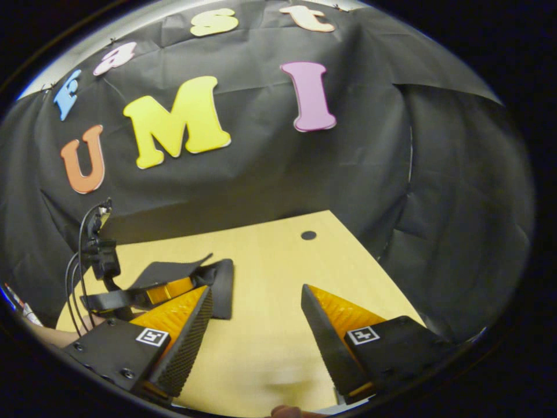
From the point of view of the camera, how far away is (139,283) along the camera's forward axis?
1.316 feet

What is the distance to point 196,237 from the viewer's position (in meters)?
0.689

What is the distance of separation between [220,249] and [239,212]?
17.7cm

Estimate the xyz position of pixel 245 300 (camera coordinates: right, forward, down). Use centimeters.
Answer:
(-7.6, 40.3, 25.5)

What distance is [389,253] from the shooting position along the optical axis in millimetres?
851

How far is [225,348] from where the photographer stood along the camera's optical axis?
0.892ft

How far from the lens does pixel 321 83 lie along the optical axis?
502mm

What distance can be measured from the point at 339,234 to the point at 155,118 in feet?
2.581

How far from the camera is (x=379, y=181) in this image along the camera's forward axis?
2.271 ft

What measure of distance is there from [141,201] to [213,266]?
0.413 metres

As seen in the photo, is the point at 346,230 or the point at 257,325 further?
the point at 346,230

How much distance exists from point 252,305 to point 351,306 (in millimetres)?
355

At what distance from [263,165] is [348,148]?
12.95 inches

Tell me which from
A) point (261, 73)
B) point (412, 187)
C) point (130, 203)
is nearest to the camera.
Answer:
point (261, 73)

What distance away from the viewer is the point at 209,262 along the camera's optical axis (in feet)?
1.804

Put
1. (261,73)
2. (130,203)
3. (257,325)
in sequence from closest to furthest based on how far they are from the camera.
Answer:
(257,325)
(261,73)
(130,203)

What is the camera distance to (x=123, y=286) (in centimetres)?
41.6

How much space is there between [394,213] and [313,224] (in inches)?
17.07

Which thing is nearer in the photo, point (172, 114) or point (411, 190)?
point (172, 114)

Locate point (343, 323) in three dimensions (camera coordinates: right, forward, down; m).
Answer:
(0.041, 0.086, 0.075)

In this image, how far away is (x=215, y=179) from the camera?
60.2 centimetres

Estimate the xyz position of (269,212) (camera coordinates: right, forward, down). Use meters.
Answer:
(-0.034, 0.722, 0.014)

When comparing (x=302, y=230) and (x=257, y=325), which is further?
(x=302, y=230)
